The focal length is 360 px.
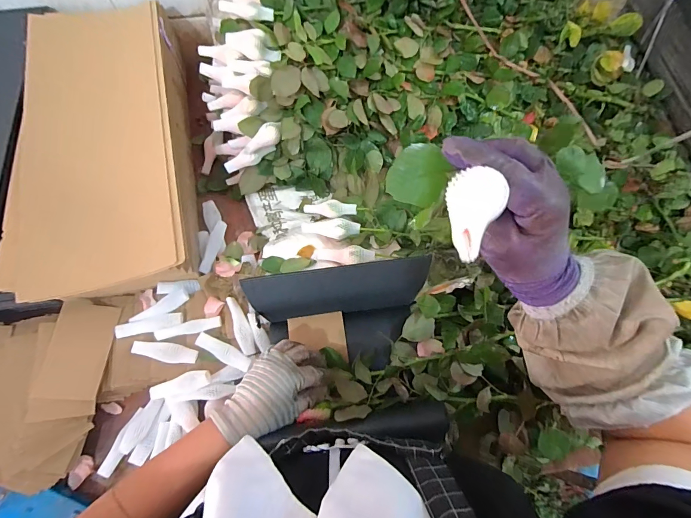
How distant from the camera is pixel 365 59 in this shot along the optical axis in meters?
0.668

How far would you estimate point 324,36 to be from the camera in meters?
0.667

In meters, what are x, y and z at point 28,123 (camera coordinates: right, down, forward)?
(-0.502, -0.215, 0.569)

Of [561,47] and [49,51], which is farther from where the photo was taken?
[561,47]

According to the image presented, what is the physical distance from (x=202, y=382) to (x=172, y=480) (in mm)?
177

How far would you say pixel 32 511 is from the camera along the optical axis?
50.0cm

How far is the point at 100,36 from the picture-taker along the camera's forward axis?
67.4 cm

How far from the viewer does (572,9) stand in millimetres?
750

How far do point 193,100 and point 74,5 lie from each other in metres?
0.260

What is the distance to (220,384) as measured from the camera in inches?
21.50

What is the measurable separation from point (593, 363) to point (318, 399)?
0.997 feet

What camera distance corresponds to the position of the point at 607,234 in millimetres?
668

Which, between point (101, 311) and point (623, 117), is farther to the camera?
point (623, 117)

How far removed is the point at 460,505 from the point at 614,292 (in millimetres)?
188

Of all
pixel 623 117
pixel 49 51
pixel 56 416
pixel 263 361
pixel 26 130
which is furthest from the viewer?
pixel 623 117

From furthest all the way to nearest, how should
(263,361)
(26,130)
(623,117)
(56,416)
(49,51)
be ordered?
(623,117) → (49,51) → (26,130) → (56,416) → (263,361)

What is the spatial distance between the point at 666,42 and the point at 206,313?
1078 millimetres

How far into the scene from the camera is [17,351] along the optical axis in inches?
20.15

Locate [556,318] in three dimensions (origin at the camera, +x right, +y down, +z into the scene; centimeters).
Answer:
(16.6, 4.7, 28.4)

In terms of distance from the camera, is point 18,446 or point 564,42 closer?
point 18,446

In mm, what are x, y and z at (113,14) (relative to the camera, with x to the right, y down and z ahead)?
(-459, -484, 710)

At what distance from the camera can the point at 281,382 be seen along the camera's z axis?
1.371 ft

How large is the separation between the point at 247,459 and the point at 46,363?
1.436 feet
